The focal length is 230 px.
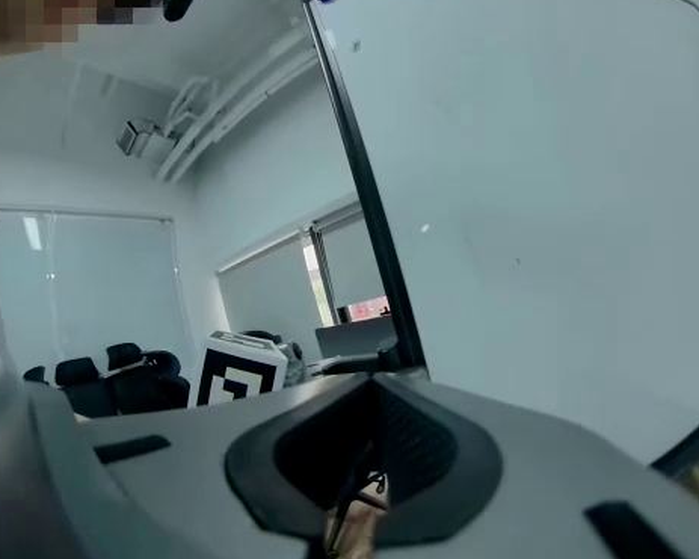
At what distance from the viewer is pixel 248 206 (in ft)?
5.71

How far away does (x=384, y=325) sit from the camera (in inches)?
49.96

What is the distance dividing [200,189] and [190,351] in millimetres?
1608

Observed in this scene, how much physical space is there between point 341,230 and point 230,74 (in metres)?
1.64

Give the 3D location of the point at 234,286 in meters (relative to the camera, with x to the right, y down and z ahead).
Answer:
(-1.108, 0.074, 2.098)

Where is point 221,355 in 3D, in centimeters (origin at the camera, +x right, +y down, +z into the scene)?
(-9.3, 5.6, 15.2)

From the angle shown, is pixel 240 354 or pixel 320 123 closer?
pixel 240 354

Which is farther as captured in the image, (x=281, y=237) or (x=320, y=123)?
(x=281, y=237)

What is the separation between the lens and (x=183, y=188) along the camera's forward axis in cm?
203.2

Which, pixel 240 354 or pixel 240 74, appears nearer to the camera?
pixel 240 354

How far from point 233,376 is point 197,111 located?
93.78 inches

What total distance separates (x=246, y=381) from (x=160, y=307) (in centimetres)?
223.7

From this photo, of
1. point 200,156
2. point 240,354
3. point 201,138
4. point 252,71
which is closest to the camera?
point 240,354

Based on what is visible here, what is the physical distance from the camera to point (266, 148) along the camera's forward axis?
1602 millimetres

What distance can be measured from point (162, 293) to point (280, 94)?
1.98 metres

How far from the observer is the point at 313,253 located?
5.417 ft

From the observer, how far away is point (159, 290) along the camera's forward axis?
5.671ft

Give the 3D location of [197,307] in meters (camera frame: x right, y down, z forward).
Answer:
(-1.472, 0.282, 2.001)

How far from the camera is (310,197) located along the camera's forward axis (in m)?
1.46

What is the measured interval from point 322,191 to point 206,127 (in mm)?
1259

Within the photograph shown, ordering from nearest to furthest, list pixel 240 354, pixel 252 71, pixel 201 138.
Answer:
pixel 240 354, pixel 252 71, pixel 201 138

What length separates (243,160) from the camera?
1734 millimetres

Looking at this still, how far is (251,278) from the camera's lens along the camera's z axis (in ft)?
6.49
